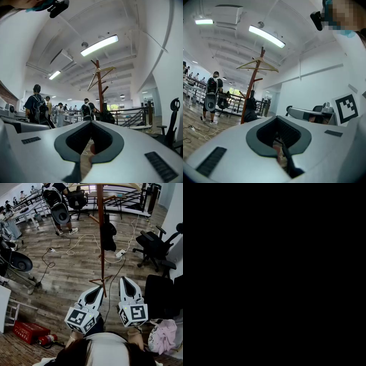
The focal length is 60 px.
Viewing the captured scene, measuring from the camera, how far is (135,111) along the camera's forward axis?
2.575m

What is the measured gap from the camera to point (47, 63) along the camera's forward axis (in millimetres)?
2212

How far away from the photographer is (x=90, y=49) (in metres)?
1.469

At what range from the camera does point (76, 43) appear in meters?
1.574

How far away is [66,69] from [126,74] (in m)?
3.890

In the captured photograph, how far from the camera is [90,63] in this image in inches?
106.66

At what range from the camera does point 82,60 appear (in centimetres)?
245.9

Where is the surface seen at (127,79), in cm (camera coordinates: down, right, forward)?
(-91.7, 277.3, 391.7)

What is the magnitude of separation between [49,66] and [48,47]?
3.615ft

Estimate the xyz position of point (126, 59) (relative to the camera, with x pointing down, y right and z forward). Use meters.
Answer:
(-1.539, 1.679, 2.269)

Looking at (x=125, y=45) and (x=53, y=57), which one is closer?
(x=125, y=45)

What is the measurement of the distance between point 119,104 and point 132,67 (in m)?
3.135

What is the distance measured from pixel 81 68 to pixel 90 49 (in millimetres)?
1654

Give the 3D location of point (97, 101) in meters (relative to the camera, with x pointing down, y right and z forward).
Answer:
(0.984, 0.524, 5.206)

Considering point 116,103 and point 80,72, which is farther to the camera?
point 116,103

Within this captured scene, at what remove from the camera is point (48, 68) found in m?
2.406

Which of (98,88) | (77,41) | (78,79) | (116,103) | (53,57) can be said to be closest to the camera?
(98,88)

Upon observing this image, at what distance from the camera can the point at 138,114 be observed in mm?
2598

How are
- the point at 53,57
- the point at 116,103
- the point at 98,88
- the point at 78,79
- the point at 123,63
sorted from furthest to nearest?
the point at 116,103
the point at 78,79
the point at 123,63
the point at 53,57
the point at 98,88

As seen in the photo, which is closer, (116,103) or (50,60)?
(50,60)

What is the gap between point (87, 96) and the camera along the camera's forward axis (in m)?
5.234

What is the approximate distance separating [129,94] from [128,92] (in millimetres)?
191

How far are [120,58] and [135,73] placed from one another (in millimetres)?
1641
